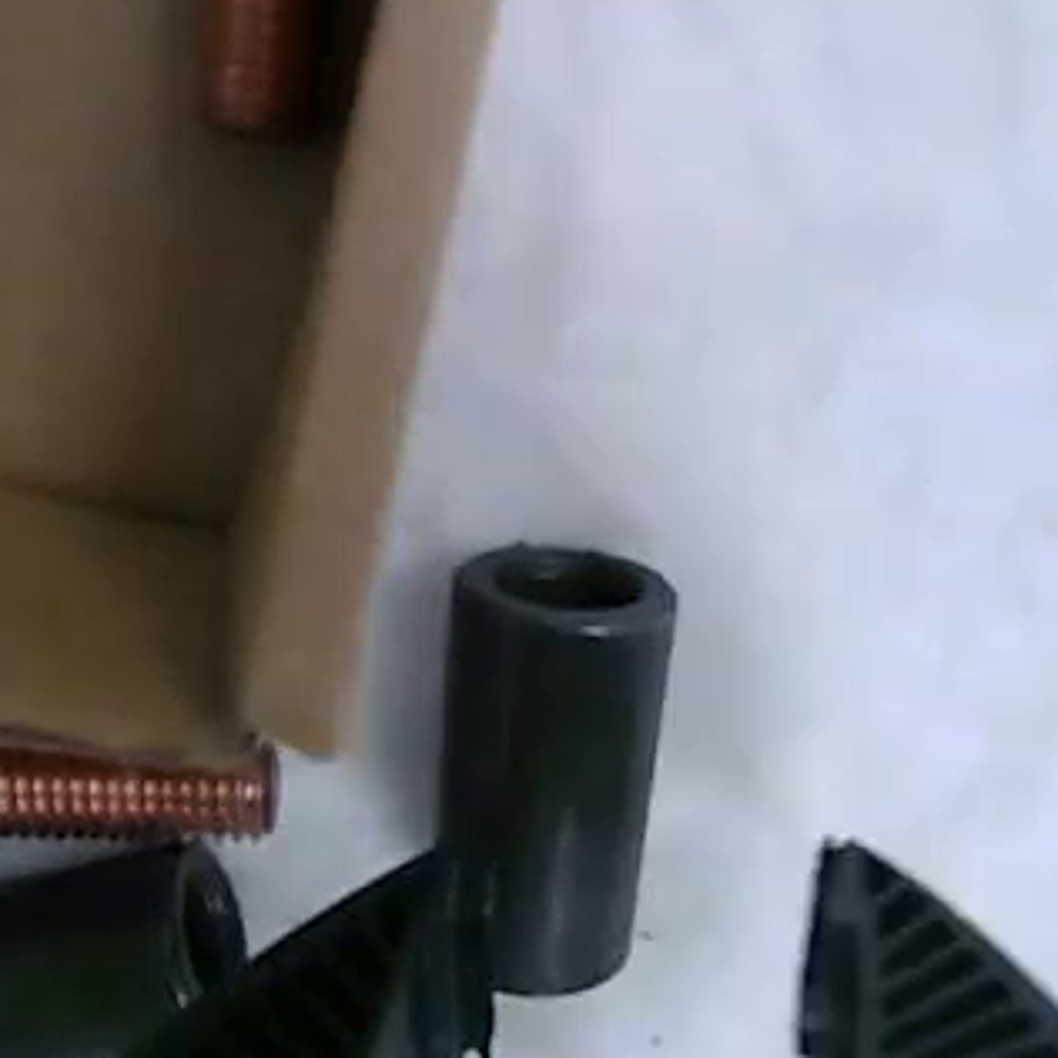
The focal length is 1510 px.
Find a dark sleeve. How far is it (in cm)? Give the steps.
Location: (564, 761)
Edge pixels: (528, 992), (569, 549)
Apparent size = √((569 − 528)² + (992 − 549)²) = 445 px
True size ≈ 3.8 cm
Depth = focal length × true size ÷ apparent size = 1510 × 3.8 ÷ 445 = 12.9 cm
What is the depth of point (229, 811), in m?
0.126
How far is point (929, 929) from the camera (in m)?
0.116
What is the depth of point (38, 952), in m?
0.129
